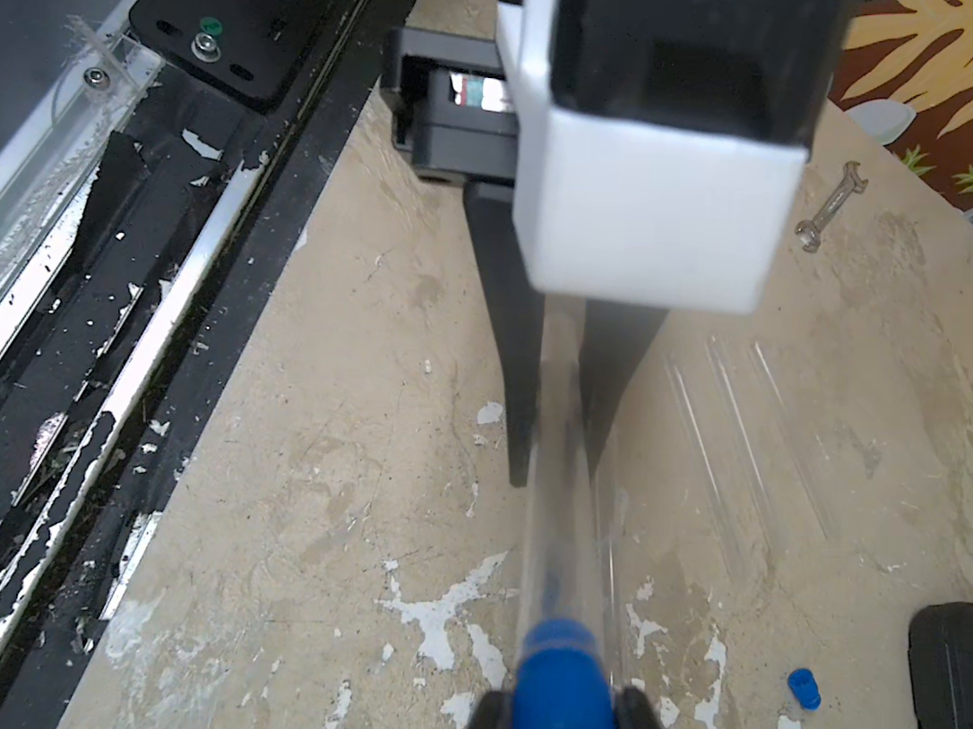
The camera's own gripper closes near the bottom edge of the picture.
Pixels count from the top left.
For the fingers to point right at the blue stopper located at (x=564, y=715), the wrist-cam view says move up.
